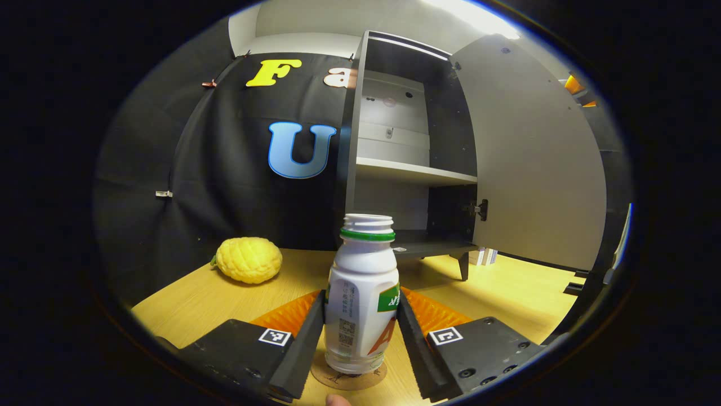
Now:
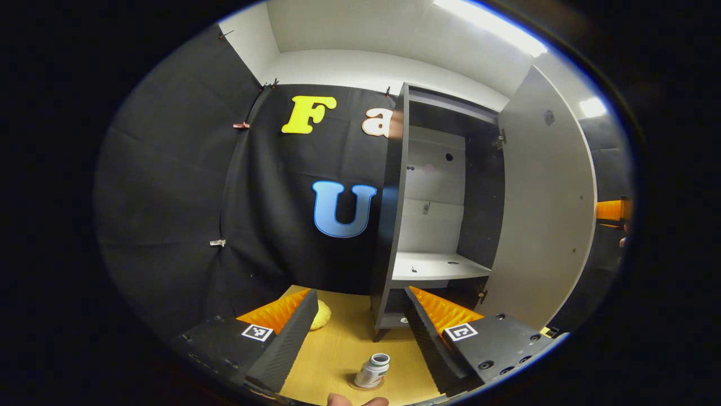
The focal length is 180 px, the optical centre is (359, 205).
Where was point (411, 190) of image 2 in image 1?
[371, 118]
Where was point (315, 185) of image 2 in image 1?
[272, 126]
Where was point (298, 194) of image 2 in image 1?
[254, 138]
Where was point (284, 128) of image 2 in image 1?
[248, 83]
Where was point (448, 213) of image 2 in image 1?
[413, 141]
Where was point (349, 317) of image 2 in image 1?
[309, 270]
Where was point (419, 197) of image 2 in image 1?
[380, 123]
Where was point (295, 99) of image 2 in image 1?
[263, 62]
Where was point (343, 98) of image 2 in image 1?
[308, 61]
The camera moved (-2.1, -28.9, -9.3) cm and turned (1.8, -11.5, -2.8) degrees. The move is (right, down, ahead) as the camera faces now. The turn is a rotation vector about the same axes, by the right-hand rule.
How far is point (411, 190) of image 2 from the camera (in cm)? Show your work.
Same point in image 1: (371, 118)
Lens distortion: too large to triangulate
Depth ≈ 71.1 cm
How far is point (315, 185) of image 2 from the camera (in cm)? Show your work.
Same point in image 1: (272, 126)
Lens distortion: too large to triangulate
Depth ≈ 85.3 cm
